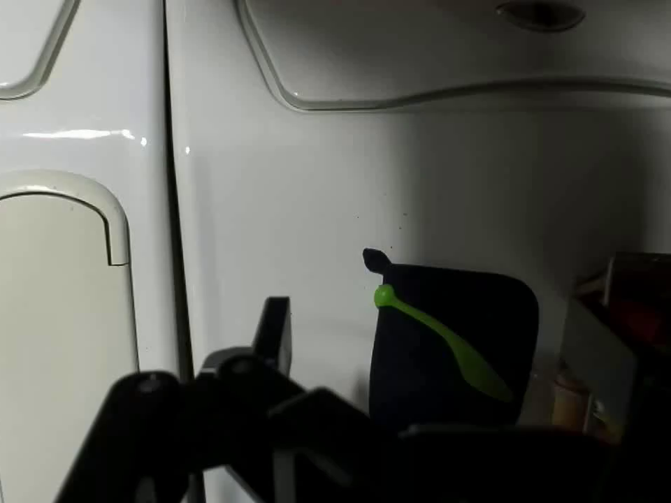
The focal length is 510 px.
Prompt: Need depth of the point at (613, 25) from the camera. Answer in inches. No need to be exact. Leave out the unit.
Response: 17

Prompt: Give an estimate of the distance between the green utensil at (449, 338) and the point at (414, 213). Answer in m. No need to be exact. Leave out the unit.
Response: 0.11

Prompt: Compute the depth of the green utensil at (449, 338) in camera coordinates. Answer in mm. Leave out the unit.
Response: 432

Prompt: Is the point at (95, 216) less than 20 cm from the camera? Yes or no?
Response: No.

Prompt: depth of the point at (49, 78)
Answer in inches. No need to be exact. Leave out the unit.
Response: 14

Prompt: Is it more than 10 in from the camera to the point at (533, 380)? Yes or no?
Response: Yes.

